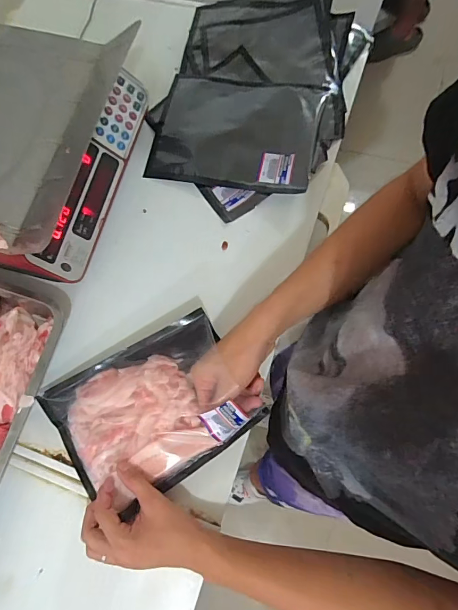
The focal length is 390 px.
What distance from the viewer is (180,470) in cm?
47.1

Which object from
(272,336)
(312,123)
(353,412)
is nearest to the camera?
(353,412)

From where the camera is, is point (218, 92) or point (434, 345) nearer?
point (434, 345)

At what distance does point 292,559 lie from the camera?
412 mm

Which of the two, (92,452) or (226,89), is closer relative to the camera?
(92,452)

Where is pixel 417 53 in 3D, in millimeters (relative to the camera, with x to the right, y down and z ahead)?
(808, -1103, 1948)

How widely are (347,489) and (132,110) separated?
23.50 inches

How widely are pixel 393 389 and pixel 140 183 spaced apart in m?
0.466

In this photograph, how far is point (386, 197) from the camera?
0.473 metres

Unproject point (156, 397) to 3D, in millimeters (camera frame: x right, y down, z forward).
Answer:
(-98, 121, 489)

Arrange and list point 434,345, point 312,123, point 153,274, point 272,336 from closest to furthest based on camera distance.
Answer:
point 434,345 → point 272,336 → point 153,274 → point 312,123

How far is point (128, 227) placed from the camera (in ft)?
1.923

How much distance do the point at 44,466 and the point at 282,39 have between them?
29.67 inches

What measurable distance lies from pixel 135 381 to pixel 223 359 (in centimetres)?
12.6

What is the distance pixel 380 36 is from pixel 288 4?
1.342 m

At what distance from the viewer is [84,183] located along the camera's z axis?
547 millimetres

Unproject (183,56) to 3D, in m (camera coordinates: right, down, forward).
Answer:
(-0.087, -0.423, 0.696)

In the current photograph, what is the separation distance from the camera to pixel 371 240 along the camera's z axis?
46.2cm

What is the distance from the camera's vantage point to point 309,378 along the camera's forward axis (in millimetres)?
430

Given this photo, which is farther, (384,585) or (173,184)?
(173,184)

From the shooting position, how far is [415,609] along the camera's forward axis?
354 mm

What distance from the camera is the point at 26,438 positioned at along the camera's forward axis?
1.559ft

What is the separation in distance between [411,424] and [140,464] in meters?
0.311
